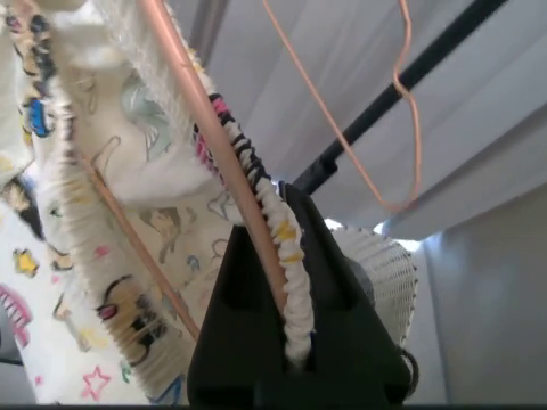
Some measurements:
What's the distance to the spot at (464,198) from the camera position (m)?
1.16 m
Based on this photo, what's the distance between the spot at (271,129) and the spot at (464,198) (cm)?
64 cm
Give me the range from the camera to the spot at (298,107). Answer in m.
0.87 m
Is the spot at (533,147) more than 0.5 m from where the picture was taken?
yes
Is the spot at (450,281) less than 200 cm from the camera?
yes
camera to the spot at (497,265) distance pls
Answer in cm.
125 cm
